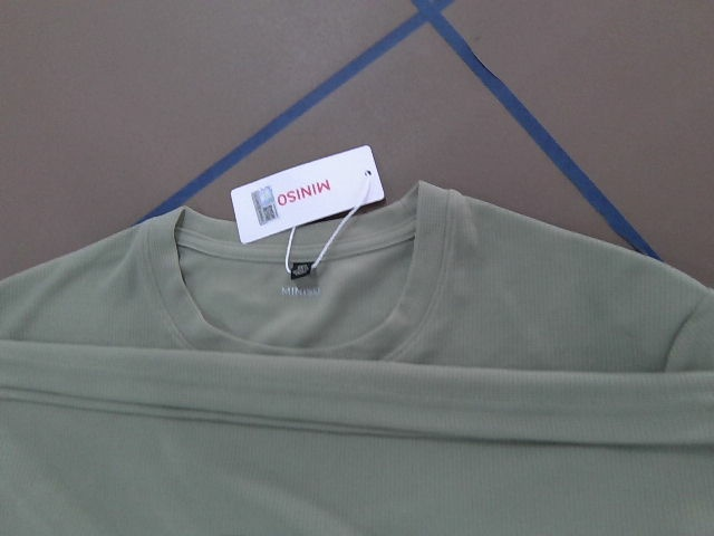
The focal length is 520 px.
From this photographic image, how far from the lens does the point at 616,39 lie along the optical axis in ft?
1.11

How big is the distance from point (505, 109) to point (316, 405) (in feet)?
0.74

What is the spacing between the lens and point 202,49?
382 millimetres

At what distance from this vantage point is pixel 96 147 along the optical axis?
0.37 meters

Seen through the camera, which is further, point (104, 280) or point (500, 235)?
point (104, 280)

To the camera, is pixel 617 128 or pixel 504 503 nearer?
pixel 504 503

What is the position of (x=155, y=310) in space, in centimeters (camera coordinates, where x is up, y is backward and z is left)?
(-2.9, -33.5, 13.2)

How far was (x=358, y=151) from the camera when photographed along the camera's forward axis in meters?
0.35

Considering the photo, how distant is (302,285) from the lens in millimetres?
329

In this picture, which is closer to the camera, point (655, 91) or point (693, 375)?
point (693, 375)

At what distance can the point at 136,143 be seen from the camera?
1.213 ft

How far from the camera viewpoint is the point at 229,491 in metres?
0.31

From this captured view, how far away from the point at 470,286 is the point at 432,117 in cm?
11.7

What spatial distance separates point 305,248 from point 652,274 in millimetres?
211

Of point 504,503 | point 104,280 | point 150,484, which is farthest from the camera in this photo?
point 104,280

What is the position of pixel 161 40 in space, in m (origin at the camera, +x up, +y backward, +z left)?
(0.170, -0.388, 0.149)

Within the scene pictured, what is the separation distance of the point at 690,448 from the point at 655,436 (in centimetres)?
1.8

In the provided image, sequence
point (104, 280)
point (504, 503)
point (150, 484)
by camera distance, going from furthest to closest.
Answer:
point (104, 280)
point (150, 484)
point (504, 503)

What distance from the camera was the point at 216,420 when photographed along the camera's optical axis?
31.6 centimetres

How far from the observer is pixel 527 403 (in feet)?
0.97

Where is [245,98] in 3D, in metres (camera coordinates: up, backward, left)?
(0.119, -0.368, 0.080)

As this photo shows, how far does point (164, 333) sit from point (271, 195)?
113 millimetres

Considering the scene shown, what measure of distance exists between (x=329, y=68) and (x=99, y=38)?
186 mm
